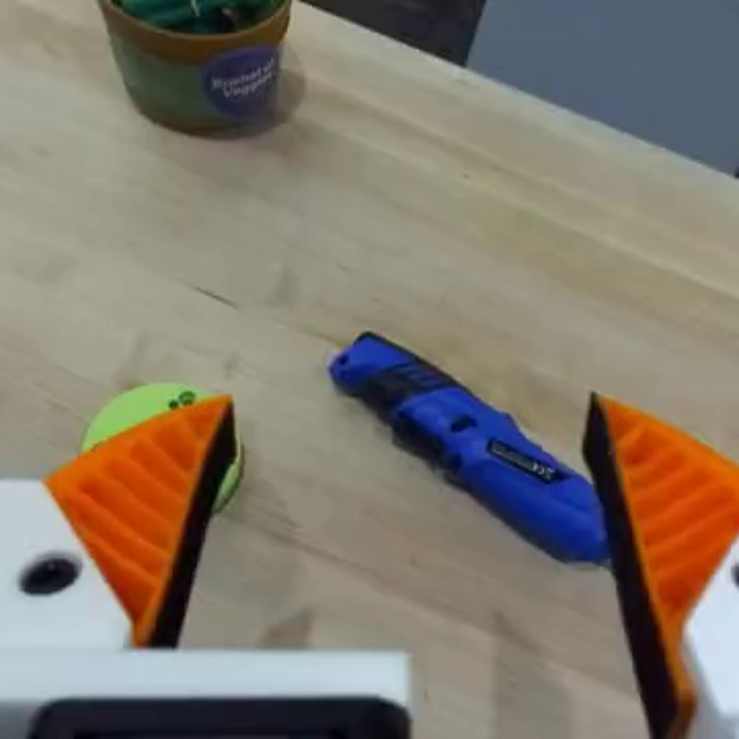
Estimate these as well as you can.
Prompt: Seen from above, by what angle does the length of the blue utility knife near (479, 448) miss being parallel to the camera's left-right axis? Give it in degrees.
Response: 41

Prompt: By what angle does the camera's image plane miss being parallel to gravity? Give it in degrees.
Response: 62

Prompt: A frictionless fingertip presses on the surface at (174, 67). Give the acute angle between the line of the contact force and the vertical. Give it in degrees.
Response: 88

